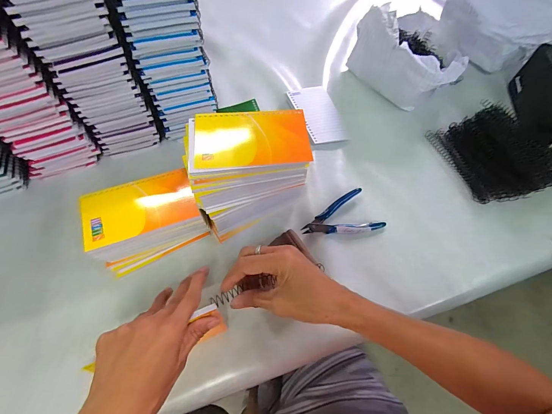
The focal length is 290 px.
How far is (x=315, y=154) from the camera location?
503 millimetres

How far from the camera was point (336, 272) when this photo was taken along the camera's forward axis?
400 mm

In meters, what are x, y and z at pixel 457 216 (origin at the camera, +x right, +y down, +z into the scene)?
(0.288, 0.015, 0.460)

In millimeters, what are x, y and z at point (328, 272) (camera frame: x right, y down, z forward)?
(71, 89, 397)

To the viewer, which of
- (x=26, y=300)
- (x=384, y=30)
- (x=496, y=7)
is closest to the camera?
(x=26, y=300)

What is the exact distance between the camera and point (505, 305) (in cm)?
112.0

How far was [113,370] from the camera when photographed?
0.240 m

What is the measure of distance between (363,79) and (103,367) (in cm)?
63.7

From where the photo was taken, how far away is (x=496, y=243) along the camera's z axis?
0.435 m

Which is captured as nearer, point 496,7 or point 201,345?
point 201,345

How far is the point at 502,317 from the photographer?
1.127 m

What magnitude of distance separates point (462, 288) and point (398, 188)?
0.175 meters

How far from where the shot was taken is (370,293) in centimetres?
38.4

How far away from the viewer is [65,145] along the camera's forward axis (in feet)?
1.415

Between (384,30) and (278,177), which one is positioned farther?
(384,30)

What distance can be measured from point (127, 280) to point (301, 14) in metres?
0.717

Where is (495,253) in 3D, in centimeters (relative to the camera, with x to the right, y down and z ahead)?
(32.5, 6.8, 42.9)

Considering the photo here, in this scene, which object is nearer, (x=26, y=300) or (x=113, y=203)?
(x=113, y=203)

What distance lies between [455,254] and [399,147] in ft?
0.693

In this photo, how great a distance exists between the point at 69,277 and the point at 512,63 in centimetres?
87.8

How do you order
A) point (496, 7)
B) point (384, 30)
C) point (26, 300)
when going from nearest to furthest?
point (26, 300) → point (384, 30) → point (496, 7)

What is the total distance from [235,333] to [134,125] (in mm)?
348

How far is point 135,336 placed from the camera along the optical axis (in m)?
0.253
